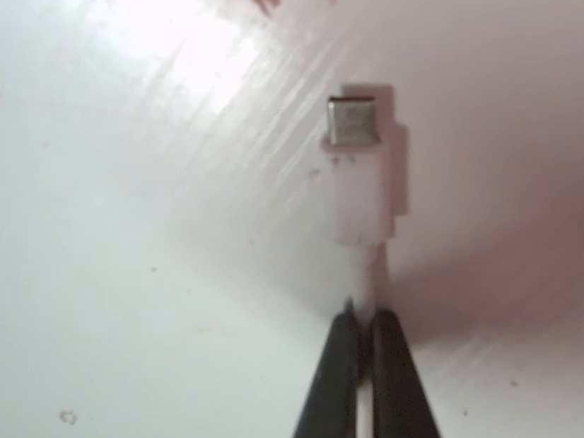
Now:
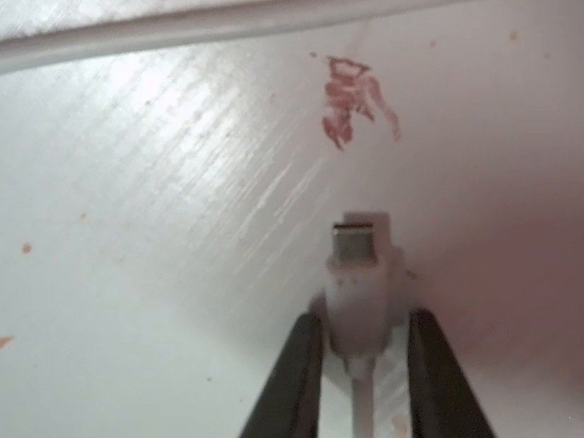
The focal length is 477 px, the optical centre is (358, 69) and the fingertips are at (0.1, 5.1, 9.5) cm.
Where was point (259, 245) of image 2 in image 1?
[191, 128]
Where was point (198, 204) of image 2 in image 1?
[118, 82]
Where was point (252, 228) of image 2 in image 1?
[181, 108]
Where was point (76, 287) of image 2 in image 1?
[4, 172]
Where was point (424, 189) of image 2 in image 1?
[371, 63]
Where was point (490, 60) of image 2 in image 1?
out of view
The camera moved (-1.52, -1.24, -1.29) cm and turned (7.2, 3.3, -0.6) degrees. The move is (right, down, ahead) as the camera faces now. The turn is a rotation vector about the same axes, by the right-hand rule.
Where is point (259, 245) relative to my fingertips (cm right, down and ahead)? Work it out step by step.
Same point in image 1: (191, 128)
Lens distortion: small
Without the rotation = (191, 128) rotated by (-7.2, -3.3, 0.6) degrees = (154, 190)
Parallax in x = 154 - 259 = -105 px
Pixels from centre = 154 - 358 = -204 px
Depth = (focal length * move right - pixels from centre * move ahead) / parallax = (477 * (-1.52) - (-204) * (-1.29)) / (-105) = (-725.04 - 263.16) / (-105) = -988.2 / (-105) = 9.4 cm
Right of the camera ≈ -2.0 cm
Down from the camera ≈ 3.2 cm
From the fingertips = (right, down, depth) - fingertips = (-2.0, 3.2, 9.4) - (0.1, 5.1, 9.5) = (-2.1, -1.9, -0.1) cm
Between the fingers? maybe
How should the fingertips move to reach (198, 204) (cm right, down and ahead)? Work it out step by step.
Same point in image 1: (118, 82)
Lens distortion: small
Without the rotation = (118, 82) rotated by (-7.2, -3.3, 0.6) degrees = (79, 141)
Parallax in x = 79 - 198 = -119 px
Pixels from centre = 79 - 358 = -279 px
Depth = (focal length * move right - pixels from centre * move ahead) / parallax = (477 * (-1.52) - (-279) * (-1.29)) / (-119) = (-725.04 - 359.91) / (-119) = -1084.95 / (-119) = 9.1 cm
Right of the camera ≈ -3.1 cm
Down from the camera ≈ 2.4 cm
From the fingertips = (right, down, depth) - fingertips = (-3.1, 2.4, 9.1) - (0.1, 5.1, 9.5) = (-3.2, -2.7, -0.4) cm
Between the fingers? no
